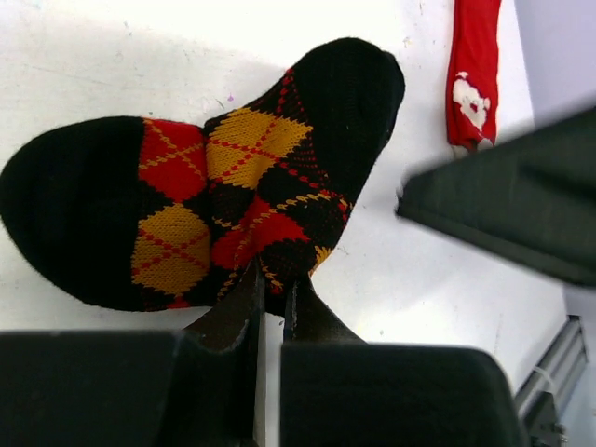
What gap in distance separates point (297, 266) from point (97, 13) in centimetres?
12.5

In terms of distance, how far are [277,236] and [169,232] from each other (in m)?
0.049

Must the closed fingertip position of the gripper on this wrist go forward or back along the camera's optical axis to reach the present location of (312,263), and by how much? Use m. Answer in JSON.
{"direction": "back", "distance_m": 0.028}

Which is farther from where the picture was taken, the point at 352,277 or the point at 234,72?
the point at 352,277

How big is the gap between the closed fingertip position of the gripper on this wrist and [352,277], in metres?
0.082

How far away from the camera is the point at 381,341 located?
0.233 metres

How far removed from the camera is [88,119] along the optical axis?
13.4cm

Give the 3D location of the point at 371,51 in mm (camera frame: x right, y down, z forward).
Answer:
(25, -58, 120)

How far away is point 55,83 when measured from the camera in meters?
0.129

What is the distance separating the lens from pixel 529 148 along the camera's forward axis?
0.109 metres

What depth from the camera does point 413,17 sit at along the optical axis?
0.297m

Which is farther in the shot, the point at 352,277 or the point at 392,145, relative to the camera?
the point at 392,145

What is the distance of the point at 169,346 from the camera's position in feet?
0.110

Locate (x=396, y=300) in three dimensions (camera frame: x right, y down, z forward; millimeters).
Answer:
(68, 51, 247)

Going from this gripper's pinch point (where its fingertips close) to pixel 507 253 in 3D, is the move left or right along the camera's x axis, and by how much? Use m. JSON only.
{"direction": "right", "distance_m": 0.070}

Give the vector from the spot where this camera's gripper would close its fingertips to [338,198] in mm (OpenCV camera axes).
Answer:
(20, -27, -25)

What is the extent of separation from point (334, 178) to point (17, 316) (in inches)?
4.41

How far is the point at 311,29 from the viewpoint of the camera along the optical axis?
217 mm

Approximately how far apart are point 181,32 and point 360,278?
0.163 meters

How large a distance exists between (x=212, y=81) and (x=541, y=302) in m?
0.457

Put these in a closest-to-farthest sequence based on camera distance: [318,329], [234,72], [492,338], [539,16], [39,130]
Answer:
[318,329] → [39,130] → [234,72] → [492,338] → [539,16]

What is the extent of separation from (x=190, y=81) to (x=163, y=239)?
0.073 meters

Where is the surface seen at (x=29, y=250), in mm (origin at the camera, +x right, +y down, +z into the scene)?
(-88, 8, 118)

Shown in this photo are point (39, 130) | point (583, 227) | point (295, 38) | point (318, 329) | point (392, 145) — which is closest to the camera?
point (318, 329)

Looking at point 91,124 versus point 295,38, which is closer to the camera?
point 91,124

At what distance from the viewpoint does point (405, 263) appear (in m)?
0.258

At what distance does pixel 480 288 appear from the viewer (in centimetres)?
33.0
